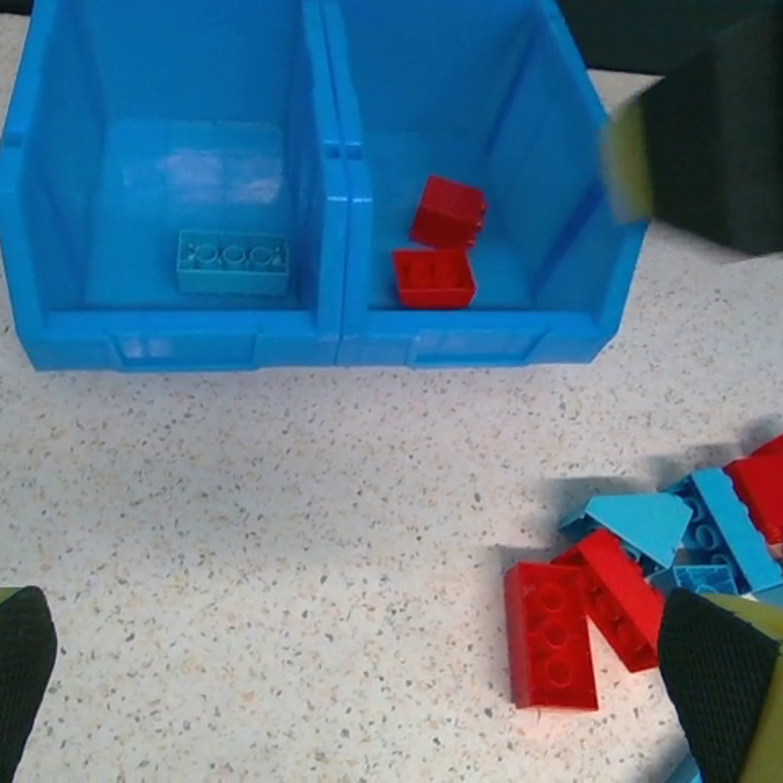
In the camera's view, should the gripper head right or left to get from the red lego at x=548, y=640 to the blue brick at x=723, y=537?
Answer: right
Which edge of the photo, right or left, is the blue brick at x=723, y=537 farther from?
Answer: left
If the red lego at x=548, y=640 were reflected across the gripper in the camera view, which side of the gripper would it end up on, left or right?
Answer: left
